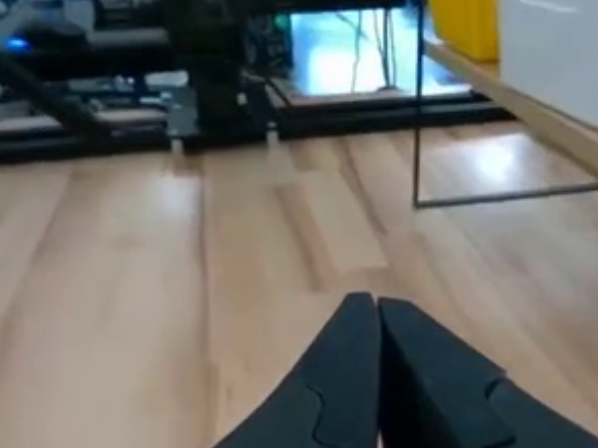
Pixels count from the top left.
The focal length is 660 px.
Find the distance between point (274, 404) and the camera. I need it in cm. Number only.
6.9
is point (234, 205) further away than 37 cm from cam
yes
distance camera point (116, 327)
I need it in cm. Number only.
42.6
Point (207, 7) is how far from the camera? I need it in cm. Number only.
53.3
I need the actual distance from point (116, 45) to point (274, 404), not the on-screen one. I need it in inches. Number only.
39.2
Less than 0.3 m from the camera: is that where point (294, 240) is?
no
